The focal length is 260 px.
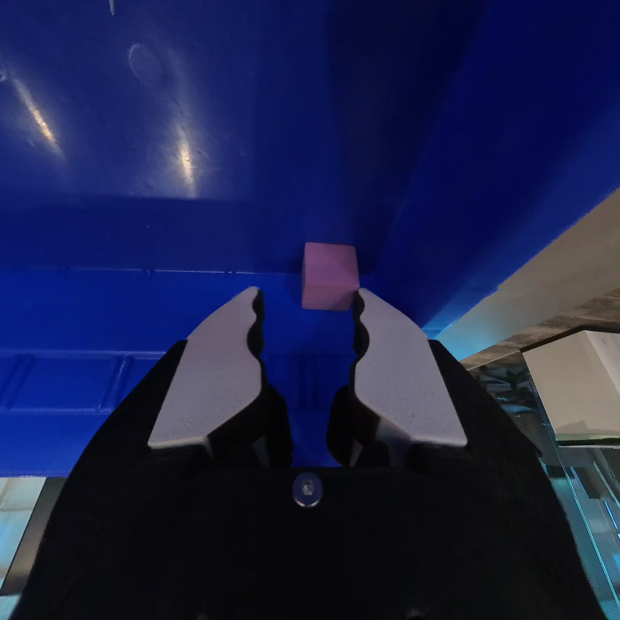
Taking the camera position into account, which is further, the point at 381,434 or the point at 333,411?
the point at 333,411

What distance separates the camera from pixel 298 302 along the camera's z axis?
148mm

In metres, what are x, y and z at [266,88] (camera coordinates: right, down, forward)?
(-0.013, -0.066, 0.077)

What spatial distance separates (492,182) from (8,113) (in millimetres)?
146

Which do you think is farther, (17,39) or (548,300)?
(548,300)

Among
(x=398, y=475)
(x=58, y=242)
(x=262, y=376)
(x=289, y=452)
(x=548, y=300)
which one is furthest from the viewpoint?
(x=548, y=300)

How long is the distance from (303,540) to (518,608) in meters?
0.031

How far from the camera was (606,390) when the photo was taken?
5.670 ft

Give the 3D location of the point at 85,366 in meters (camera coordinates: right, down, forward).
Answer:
(-0.109, 0.028, 0.126)

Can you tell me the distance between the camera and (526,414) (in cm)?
265.8

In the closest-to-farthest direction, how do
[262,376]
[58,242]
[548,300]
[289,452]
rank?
[262,376], [289,452], [58,242], [548,300]

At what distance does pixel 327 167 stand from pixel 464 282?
64mm

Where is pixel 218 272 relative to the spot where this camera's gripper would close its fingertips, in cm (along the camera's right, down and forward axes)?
(-5.3, -1.3, 1.0)

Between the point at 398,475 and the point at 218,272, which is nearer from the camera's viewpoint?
the point at 398,475

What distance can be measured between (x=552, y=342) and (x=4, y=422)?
112.47 inches

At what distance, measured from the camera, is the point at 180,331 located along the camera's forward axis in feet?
0.447

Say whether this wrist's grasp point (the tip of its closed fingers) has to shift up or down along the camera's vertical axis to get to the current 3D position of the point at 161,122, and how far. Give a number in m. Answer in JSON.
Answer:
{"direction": "up", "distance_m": 0.051}

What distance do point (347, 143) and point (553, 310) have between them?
213mm

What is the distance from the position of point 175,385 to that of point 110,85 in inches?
3.54

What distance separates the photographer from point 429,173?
0.299ft

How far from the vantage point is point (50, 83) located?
0.249 feet

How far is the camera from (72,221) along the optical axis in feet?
0.395

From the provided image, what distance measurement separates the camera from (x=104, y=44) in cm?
6.8

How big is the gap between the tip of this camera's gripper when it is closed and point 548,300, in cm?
17.7

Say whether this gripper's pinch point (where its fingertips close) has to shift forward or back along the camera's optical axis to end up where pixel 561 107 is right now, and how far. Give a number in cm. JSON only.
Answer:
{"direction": "back", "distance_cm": 9.6}

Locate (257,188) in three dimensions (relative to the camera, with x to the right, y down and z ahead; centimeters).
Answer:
(-2.2, -5.0, 10.6)

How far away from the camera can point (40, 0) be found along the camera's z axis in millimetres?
62
